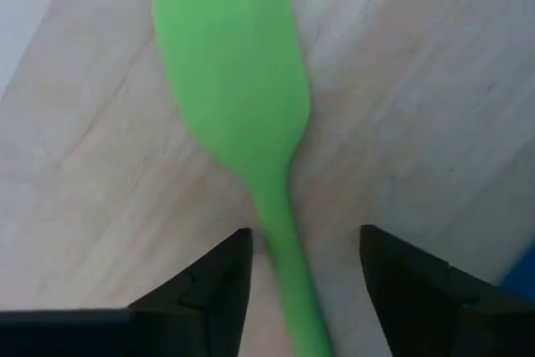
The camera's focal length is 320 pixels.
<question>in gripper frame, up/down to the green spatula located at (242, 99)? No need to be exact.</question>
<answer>5 centimetres up.</answer>
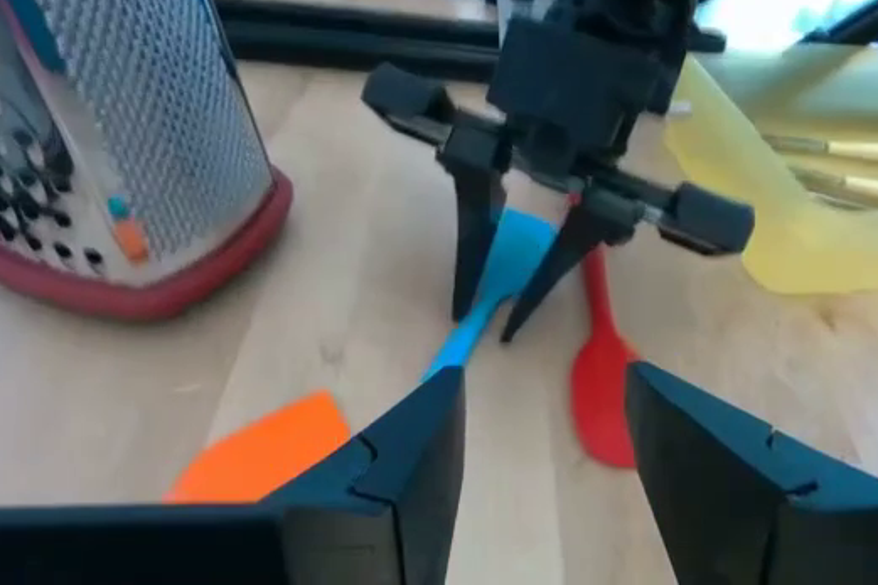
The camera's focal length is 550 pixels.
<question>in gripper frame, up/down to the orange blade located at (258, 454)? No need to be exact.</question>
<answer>8 centimetres down.</answer>
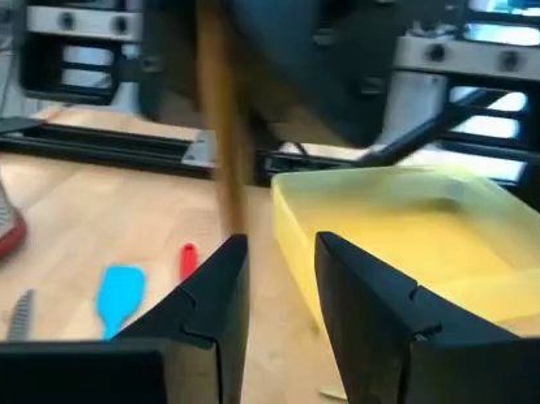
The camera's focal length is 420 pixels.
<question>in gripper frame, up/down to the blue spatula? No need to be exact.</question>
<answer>18 centimetres down.</answer>
